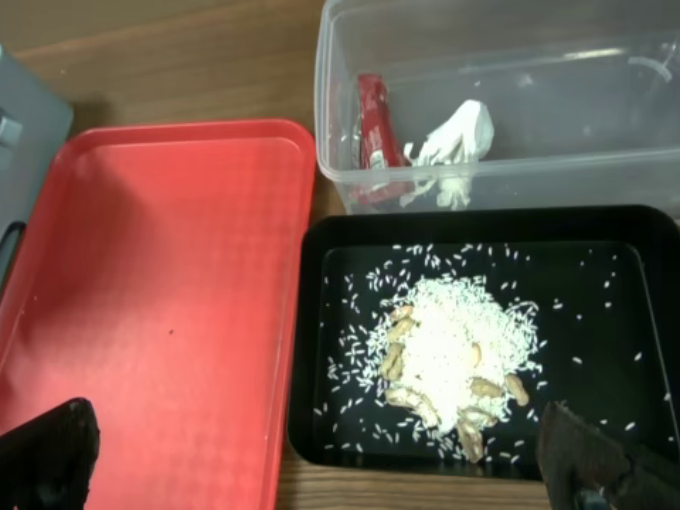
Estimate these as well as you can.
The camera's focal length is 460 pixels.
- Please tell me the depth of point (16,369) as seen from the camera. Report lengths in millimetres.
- 409 mm
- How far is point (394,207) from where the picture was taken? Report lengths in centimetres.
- 36.6 cm
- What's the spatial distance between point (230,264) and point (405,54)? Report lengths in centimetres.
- 25.9 cm
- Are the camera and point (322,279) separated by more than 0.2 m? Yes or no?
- yes
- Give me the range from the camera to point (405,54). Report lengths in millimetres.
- 440 mm
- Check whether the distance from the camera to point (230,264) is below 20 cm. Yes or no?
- no
